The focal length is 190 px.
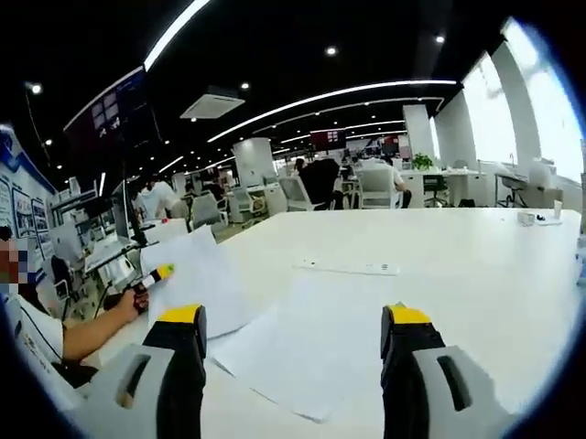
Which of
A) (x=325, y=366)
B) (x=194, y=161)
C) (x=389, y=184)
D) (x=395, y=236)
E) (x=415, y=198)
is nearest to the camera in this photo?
(x=325, y=366)

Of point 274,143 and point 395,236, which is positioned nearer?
point 395,236

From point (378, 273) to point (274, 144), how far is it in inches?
241.07

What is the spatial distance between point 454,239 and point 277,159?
5.945 metres

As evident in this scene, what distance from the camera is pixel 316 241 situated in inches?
26.76

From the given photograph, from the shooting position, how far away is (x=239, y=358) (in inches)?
9.64

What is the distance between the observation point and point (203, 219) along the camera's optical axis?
9.506 feet

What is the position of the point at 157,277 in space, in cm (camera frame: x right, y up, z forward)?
(-33.0, -13.5, 37.2)

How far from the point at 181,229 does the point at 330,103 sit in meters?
4.948

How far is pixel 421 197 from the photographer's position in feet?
8.065

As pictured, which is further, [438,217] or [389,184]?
[389,184]

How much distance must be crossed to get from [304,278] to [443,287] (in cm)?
33.3

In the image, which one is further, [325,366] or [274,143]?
[274,143]

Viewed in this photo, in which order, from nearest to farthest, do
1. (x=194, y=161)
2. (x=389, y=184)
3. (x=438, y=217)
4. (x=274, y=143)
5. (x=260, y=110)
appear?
(x=438, y=217) < (x=389, y=184) < (x=260, y=110) < (x=194, y=161) < (x=274, y=143)

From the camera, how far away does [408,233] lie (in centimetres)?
58.5

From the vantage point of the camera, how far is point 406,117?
4184mm

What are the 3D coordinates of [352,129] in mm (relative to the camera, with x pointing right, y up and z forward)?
(1960, 3108, 5698)

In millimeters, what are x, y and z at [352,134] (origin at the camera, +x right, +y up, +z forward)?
(1937, 2891, 5696)

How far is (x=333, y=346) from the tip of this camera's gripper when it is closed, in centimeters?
19.1

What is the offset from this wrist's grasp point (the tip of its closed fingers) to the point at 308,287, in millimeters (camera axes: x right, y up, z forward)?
(23, -94, 296)

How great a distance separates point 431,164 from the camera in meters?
2.649

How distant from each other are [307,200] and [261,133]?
468.8 centimetres

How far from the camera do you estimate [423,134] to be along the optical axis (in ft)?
13.525

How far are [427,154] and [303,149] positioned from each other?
12.344 feet

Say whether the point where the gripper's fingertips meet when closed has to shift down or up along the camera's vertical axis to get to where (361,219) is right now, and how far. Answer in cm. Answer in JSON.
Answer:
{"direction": "up", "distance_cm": 7.0}

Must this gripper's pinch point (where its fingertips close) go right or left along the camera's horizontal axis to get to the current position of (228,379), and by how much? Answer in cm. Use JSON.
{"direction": "left", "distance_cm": 10.8}

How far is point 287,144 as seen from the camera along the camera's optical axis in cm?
577.0
